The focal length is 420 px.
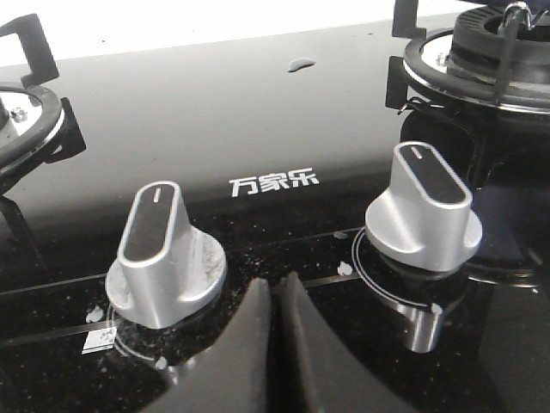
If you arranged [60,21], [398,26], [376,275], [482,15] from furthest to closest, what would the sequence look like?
1. [60,21]
2. [398,26]
3. [482,15]
4. [376,275]

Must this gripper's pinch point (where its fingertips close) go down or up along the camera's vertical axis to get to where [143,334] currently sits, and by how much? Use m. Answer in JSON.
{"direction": "down", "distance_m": 0.020}

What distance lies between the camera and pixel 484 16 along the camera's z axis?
336 millimetres

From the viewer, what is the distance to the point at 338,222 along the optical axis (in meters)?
0.199

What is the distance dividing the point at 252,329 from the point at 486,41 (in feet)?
0.961

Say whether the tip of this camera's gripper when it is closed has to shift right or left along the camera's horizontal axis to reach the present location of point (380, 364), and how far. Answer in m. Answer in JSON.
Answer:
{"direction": "right", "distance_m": 0.035}

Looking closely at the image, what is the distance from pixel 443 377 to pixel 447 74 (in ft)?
0.796

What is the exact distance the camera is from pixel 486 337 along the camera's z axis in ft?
0.476

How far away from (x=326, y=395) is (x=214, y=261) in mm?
97

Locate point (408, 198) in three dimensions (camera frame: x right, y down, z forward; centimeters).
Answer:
(4.9, 0.3, 15.6)

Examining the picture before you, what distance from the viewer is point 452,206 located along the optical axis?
0.140 m

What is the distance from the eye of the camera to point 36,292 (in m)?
0.177

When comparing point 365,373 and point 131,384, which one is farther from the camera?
point 131,384

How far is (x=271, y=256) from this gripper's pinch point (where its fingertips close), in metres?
0.067

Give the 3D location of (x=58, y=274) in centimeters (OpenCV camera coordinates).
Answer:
(-9.3, 3.7, 18.4)

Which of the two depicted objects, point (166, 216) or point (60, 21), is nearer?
point (166, 216)

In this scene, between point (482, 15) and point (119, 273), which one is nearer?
point (119, 273)

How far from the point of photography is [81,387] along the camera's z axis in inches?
5.52

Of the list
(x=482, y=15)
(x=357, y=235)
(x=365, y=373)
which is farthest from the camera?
(x=482, y=15)

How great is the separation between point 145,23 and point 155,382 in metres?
0.476

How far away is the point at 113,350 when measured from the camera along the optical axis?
15.1 cm

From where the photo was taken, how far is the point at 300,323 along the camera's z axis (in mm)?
88

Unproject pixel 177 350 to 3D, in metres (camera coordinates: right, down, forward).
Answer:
(-0.034, 0.056, 0.149)

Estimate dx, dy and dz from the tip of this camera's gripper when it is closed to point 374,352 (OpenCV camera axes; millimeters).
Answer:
(34, 22, 27)

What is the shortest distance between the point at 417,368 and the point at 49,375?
12.3 cm

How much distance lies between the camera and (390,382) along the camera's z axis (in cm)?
13.5
